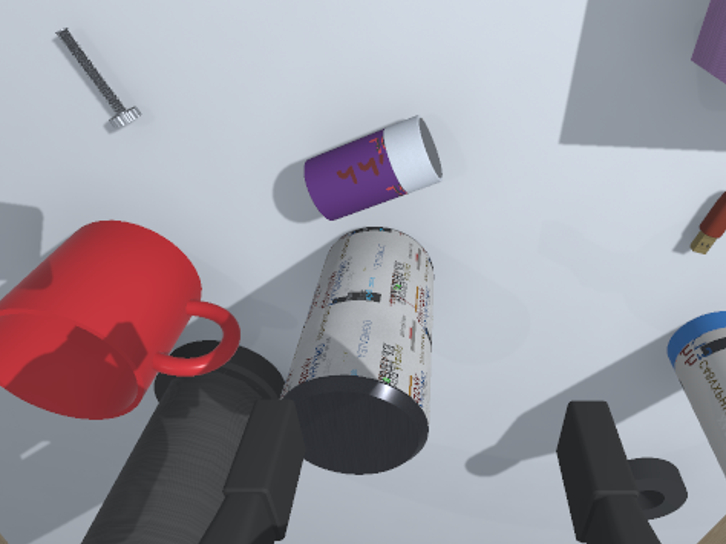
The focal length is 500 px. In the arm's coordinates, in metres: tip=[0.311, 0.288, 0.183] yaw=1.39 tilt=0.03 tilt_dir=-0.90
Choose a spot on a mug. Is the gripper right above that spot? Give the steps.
Mug: pixel (109, 301)
Where the gripper would land: (439, 136)
Error right in the picture ≈ -0.163 m
Error up in the picture ≈ -0.061 m
Picture right, in the arm's axes = (cos(yaw), sin(yaw)) = (cos(1.39), sin(1.39)) = (0.180, 0.984)
Picture up, in the arm's axes = (-sin(yaw), cos(yaw)) = (-0.984, 0.180)
Move = error right × picture right + error up × picture up = -0.163 × (0.180, 0.984) + (-0.061) × (-0.984, 0.180) = (0.031, -0.171) m
Target = tip + move = (0.311, 0.288) + (0.031, -0.171) = (0.342, 0.117) m
Distance to move = √(0.031² + (-0.171)²) = 0.174 m
Lined up (within 0.02 m)? 0.174 ≥ 0.02, so no
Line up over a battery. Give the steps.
Battery: pixel (372, 169)
Where the gripper would land: (439, 136)
Error right in the picture ≈ -0.031 m
Error up in the picture ≈ -0.004 m
Picture right, in the arm's axes = (cos(yaw), sin(yaw)) = (cos(1.39), sin(1.39)) = (0.180, 0.984)
Picture up, in the arm's axes = (-sin(yaw), cos(yaw)) = (-0.984, 0.180)
Move = error right × picture right + error up × picture up = -0.031 × (0.180, 0.984) + (-0.004) × (-0.984, 0.180) = (-0.002, -0.031) m
Target = tip + move = (0.311, 0.288) + (-0.002, -0.031) = (0.309, 0.257) m
Distance to move = √((-0.002)² + (-0.031)²) = 0.031 m
Already lined up (within 0.02 m)? 0.031 ≥ 0.02, so no
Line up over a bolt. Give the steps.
Bolt: pixel (100, 81)
Where the gripper would land: (439, 136)
Error right in the picture ≈ -0.159 m
Error up in the picture ≈ 0.028 m
Picture right, in the arm's axes = (cos(yaw), sin(yaw)) = (cos(1.39), sin(1.39)) = (0.180, 0.984)
Picture up, in the arm's axes = (-sin(yaw), cos(yaw)) = (-0.984, 0.180)
Move = error right × picture right + error up × picture up = -0.159 × (0.180, 0.984) + 0.028 × (-0.984, 0.180) = (-0.056, -0.151) m
Target = tip + move = (0.311, 0.288) + (-0.056, -0.151) = (0.255, 0.137) m
Distance to move = √((-0.056)² + (-0.151)²) = 0.161 m
Already lined up (within 0.02 m)? 0.161 ≥ 0.02, so no
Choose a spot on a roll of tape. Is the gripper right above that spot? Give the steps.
Roll of tape: pixel (662, 481)
Where the gripper would land: (439, 136)
Error right in the picture ≈ 0.186 m
Error up in the picture ≈ -0.279 m
Picture right, in the arm's axes = (cos(yaw), sin(yaw)) = (cos(1.39), sin(1.39)) = (0.180, 0.984)
Picture up, in the arm's axes = (-sin(yaw), cos(yaw)) = (-0.984, 0.180)
Move = error right × picture right + error up × picture up = 0.186 × (0.180, 0.984) + (-0.279) × (-0.984, 0.180) = (0.308, 0.133) m
Target = tip + move = (0.311, 0.288) + (0.308, 0.133) = (0.619, 0.421) m
Distance to move = √(0.308² + 0.133²) = 0.335 m
Lined up (within 0.02 m)? 0.335 ≥ 0.02, so no
